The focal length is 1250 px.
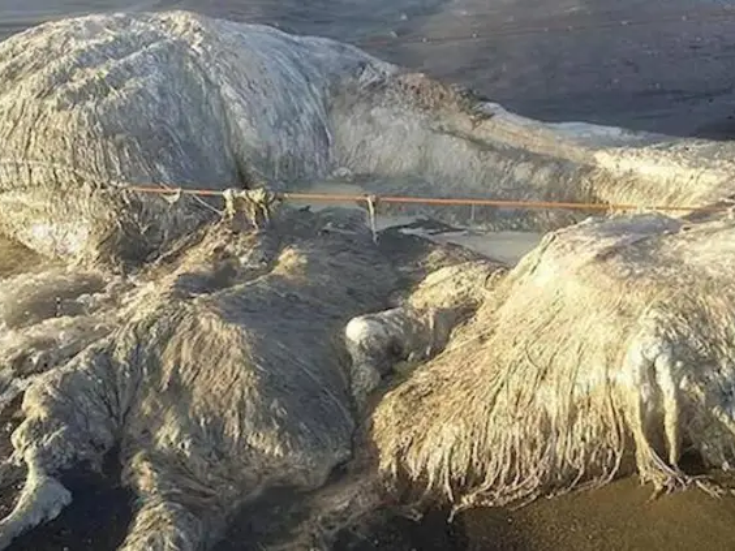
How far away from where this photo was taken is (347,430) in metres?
5.83

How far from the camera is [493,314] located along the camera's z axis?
19.7 ft

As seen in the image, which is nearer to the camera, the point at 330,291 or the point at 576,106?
the point at 330,291

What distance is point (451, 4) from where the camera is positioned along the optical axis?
14.1 meters

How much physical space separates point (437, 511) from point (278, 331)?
1356 mm

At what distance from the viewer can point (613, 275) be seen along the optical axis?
5.49m

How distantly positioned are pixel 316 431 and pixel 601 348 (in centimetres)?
137

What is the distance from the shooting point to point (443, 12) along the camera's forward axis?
13.7m

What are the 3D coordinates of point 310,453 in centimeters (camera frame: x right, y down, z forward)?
(-25, 80, 564)

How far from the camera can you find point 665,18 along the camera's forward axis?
12772mm

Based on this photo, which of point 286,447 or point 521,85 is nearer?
point 286,447

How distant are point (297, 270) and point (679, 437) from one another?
2546 mm

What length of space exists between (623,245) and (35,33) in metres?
5.01

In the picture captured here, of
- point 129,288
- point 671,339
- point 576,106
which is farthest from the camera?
point 576,106

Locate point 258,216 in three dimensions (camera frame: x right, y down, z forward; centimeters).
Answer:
(-65, -35, 749)

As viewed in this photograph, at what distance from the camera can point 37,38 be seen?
346 inches

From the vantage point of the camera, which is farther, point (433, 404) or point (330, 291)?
point (330, 291)

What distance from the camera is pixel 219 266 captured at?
23.8 ft

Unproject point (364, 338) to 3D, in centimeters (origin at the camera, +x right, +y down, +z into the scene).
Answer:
(-2, 30, 611)

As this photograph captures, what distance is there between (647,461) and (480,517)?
0.75 metres

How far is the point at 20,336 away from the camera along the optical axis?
22.7 feet

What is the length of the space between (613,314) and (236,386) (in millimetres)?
1780

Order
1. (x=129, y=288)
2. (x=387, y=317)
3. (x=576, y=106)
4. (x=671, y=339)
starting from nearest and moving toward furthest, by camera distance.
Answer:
(x=671, y=339) < (x=387, y=317) < (x=129, y=288) < (x=576, y=106)
